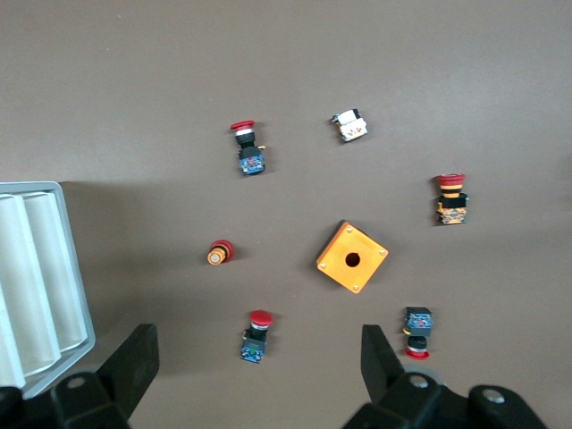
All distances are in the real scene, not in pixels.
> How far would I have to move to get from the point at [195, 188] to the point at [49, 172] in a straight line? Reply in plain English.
About 0.24 metres.
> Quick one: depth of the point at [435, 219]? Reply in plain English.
Looks like 0.55 metres.
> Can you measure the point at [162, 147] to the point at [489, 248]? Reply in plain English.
It's about 0.54 metres.
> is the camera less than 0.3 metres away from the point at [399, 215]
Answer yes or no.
no
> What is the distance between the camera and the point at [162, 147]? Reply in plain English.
That's 0.54 metres.
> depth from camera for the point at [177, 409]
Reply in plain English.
Close to 0.61 metres.
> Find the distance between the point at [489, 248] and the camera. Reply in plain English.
The camera is 0.55 metres from the point at [489, 248].
